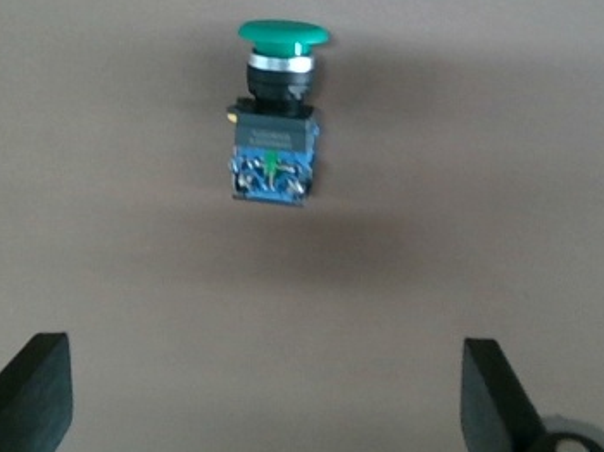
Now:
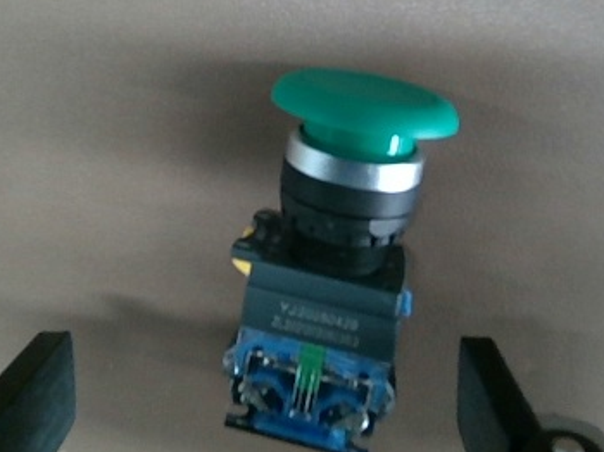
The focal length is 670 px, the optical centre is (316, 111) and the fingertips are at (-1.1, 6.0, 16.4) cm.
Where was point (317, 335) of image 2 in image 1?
[272, 145]
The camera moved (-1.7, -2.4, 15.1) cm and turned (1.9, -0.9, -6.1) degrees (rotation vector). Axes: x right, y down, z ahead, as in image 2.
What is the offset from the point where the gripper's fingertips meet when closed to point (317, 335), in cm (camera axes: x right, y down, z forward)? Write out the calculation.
Match in image 1: (272, 145)
Lens distortion: small
With the camera's turn undone = (272, 145) rotated by (-1.9, 0.9, 6.1) degrees = (278, 163)
Shift in y = 163 - 335 = -172 px
Pixels from centre = 163 - 111 = 52 px
Depth = (focal length × move down - pixels from centre × move ahead) / shift = (670 × (-2.4) - 52 × 15.1) / (-172) = (-1608 - 785.2) / (-172) = -2393.2 / (-172) = 13.9 cm
Right of the camera = (x - centre x) × depth / focal length = (317 - 316) × 13.9 / 670 = 0.0 cm
Down from the camera = (y - centre y) × depth / focal length = (335 - 111) × 13.9 / 670 = 4.6 cm
From the fingertips = (right, down, depth) - fingertips = (0.0, 4.6, 13.9) - (-1.1, 6.0, 16.4) = (1.1, -1.4, -2.5) cm
If I closed now, would that point be between the fingertips? maybe
